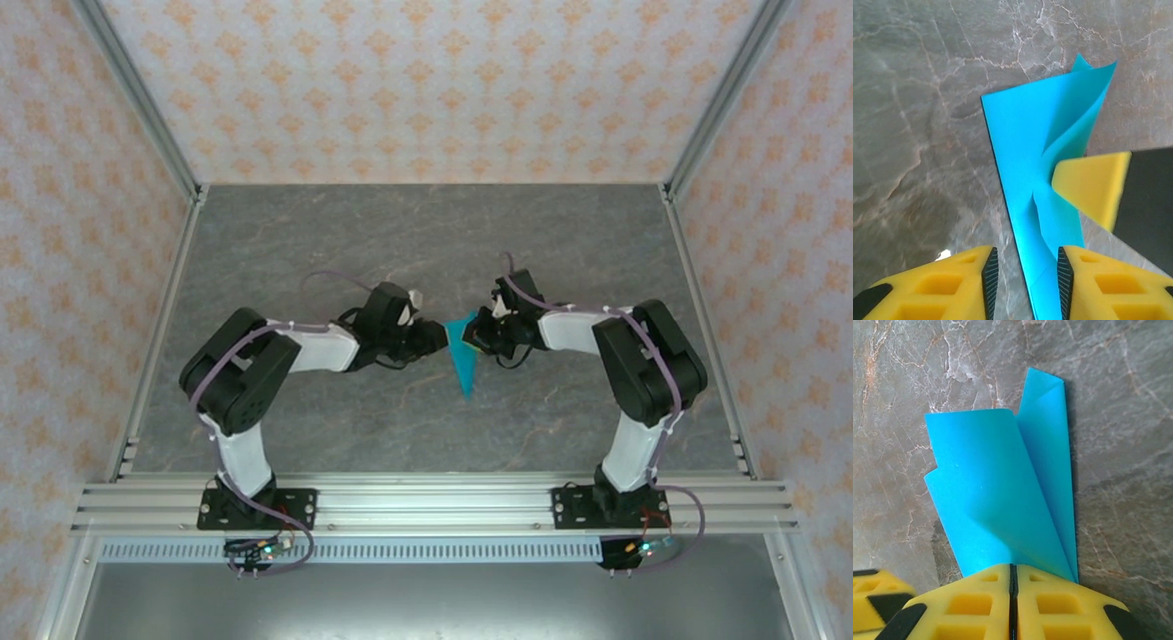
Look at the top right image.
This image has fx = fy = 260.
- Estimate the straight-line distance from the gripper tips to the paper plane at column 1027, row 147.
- Around 1.9in
